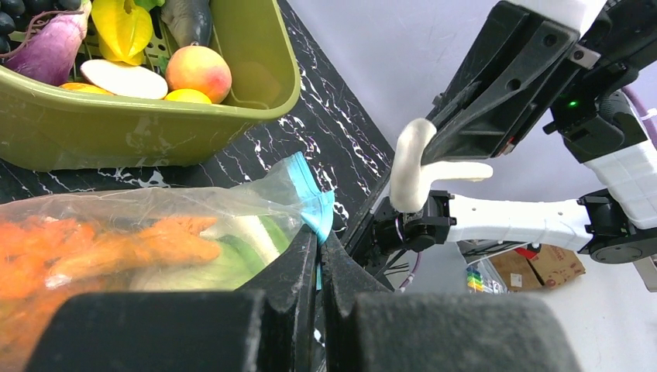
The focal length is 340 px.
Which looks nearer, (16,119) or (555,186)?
(16,119)

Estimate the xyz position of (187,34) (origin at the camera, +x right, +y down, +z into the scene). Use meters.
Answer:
(-0.171, -0.195, 0.419)

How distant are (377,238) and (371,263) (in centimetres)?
4.7

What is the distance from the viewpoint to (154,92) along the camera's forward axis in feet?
1.13

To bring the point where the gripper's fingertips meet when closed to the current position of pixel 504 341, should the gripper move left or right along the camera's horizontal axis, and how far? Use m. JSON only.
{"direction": "right", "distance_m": 0.019}

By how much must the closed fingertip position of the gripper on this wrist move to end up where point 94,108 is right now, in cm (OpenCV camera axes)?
(-14.2, -7.0, 6.0)

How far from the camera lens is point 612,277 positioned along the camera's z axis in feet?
7.79

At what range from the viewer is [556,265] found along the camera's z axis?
2.53 m

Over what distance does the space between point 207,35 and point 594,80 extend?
0.43 metres

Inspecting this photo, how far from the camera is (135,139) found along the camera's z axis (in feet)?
0.91

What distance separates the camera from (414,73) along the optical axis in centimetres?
71.0

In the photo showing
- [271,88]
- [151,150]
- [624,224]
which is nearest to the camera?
[151,150]

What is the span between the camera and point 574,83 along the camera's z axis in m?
0.31

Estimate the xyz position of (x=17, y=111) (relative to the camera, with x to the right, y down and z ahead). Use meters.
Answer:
(-0.197, -0.050, 0.213)

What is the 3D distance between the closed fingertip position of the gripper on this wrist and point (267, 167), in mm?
371

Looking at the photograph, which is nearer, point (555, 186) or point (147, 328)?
point (147, 328)

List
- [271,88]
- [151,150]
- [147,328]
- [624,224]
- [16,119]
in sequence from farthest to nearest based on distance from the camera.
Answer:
[624,224] > [271,88] > [151,150] > [16,119] > [147,328]

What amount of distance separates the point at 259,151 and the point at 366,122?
0.32 meters

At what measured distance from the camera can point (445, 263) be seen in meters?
0.77

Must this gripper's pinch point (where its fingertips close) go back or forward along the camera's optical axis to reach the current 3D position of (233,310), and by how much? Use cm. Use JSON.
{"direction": "back", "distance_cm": 11.5}

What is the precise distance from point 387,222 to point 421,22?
39.8 centimetres

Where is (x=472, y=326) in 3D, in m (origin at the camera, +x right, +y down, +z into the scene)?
(0.014, 0.013, 0.032)

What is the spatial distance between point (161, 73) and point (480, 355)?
1.552ft

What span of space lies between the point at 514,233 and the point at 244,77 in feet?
1.47

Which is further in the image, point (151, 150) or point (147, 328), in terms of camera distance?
point (151, 150)

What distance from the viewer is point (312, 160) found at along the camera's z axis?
1.909 ft

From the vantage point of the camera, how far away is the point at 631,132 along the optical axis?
31.5cm
